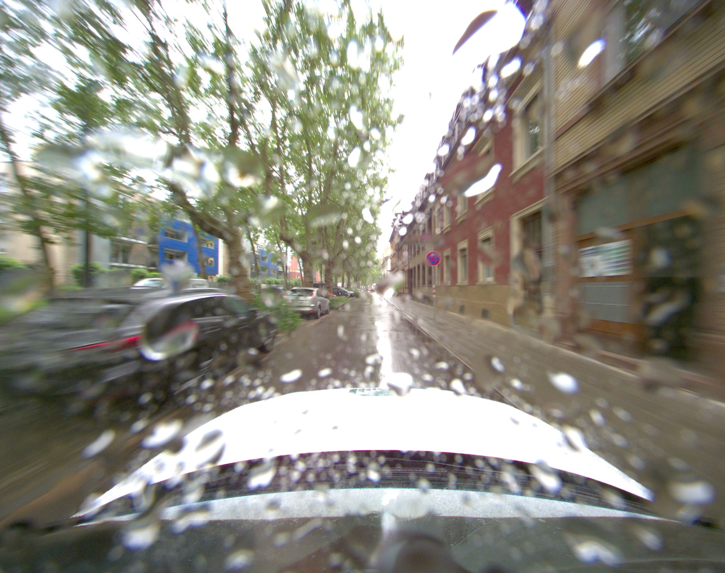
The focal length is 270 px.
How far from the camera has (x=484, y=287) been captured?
1037cm

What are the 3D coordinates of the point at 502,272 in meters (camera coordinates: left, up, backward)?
(-4.47, 0.40, -8.97)

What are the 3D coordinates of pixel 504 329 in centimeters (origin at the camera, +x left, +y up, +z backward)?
(-417, -134, -828)

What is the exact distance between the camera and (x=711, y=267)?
3.39 metres

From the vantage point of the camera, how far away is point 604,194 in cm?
521

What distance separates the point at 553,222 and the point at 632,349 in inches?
121

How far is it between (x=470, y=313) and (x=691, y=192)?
27.7ft

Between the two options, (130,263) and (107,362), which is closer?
(107,362)

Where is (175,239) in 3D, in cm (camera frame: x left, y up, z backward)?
(2540, 587, -3593)

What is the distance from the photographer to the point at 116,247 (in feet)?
105

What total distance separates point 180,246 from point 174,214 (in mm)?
34866

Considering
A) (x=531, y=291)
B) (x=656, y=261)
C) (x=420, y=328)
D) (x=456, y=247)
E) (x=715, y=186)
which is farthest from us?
(x=456, y=247)

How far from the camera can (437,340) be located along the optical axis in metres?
7.43

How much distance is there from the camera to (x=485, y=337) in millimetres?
7431

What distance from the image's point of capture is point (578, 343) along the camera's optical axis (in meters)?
5.60

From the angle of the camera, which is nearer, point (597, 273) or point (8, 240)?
point (597, 273)

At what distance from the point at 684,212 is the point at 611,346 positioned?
96.5 inches

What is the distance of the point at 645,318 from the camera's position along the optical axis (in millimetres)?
5946

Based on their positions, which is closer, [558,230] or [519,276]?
[558,230]

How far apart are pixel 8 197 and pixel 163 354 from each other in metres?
12.4

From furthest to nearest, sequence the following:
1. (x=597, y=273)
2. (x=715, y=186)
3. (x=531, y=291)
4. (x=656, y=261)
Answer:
(x=531, y=291), (x=656, y=261), (x=597, y=273), (x=715, y=186)

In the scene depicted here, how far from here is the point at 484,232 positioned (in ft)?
33.4

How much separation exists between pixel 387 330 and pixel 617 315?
5.84m
